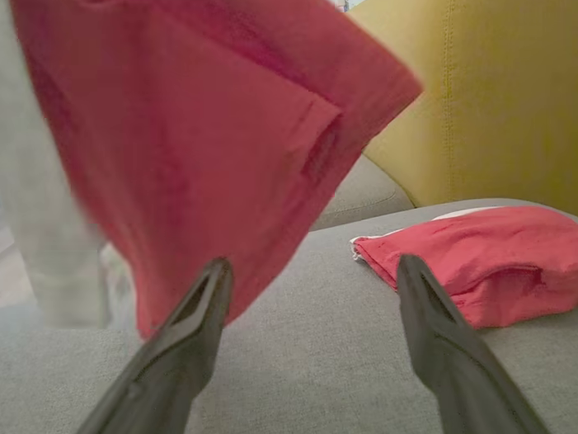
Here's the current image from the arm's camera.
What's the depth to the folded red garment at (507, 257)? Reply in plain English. It's roughly 273 mm from the lens.
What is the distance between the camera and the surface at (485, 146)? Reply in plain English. It's about 595 mm away.
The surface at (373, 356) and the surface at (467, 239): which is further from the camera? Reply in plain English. It would be the surface at (467, 239).
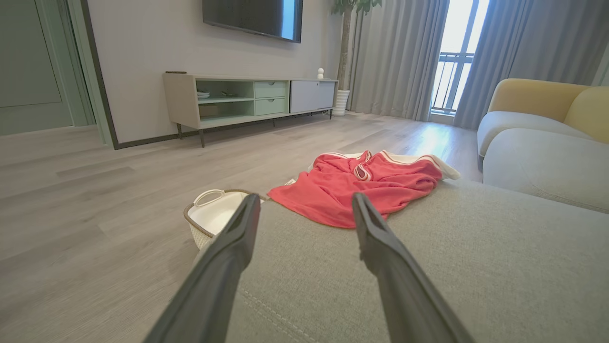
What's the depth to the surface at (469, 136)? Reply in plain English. It's roughly 2719 mm from the lens.
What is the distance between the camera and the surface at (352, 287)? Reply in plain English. It's about 237 mm away.
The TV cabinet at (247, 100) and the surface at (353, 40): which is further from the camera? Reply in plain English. It would be the surface at (353, 40).
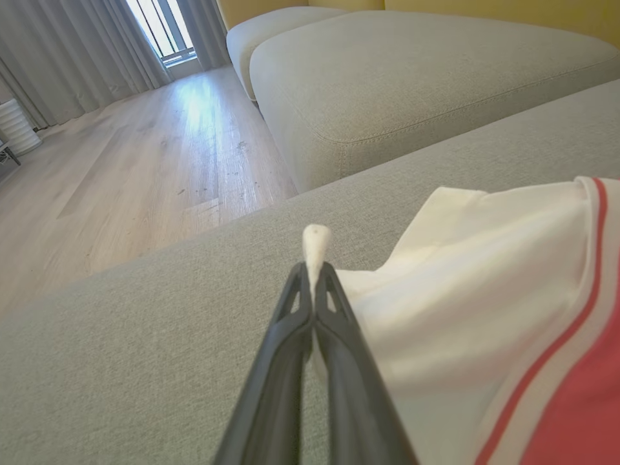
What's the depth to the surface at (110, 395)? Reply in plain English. It's roughly 178 mm from the lens.
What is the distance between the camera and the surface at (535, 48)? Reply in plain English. It's about 504 mm away.
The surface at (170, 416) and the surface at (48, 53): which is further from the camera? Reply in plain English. It would be the surface at (48, 53).
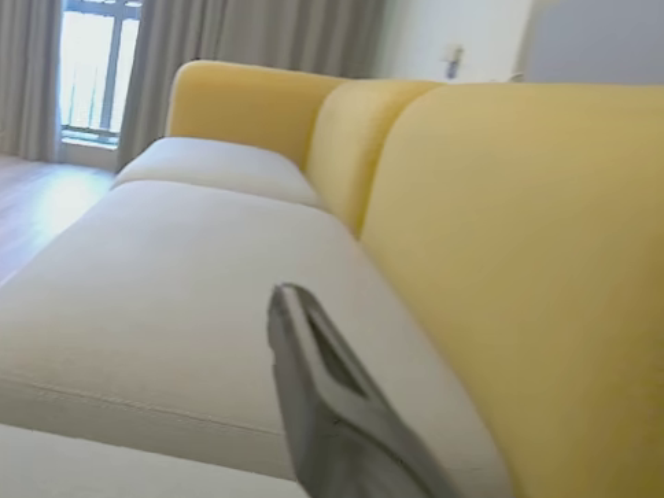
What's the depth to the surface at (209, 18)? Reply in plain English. It's roughly 3554 mm from the lens.
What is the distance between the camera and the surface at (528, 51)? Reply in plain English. It's about 1842 mm away.
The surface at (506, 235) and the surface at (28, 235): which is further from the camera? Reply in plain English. It would be the surface at (28, 235).
